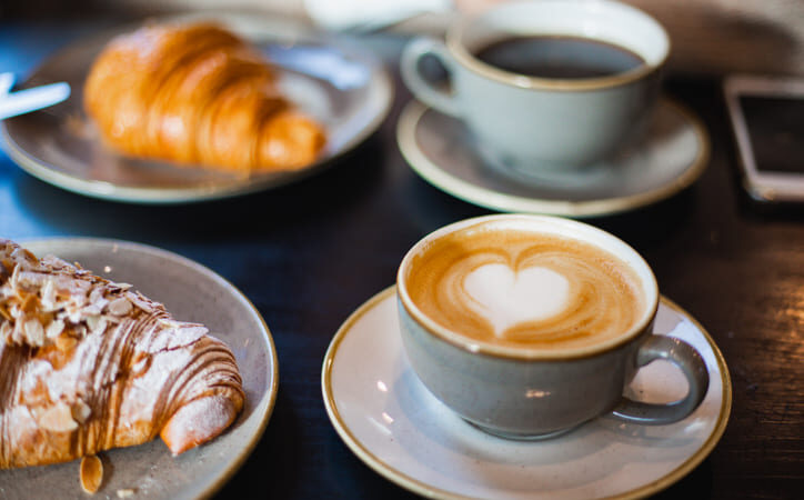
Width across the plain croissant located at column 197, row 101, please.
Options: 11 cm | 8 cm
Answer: 8 cm
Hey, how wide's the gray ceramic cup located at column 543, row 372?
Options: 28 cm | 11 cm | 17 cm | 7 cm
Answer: 11 cm
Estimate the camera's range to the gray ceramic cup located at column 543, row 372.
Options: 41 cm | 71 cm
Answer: 41 cm
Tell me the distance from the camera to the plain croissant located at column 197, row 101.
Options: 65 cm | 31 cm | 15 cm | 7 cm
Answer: 65 cm
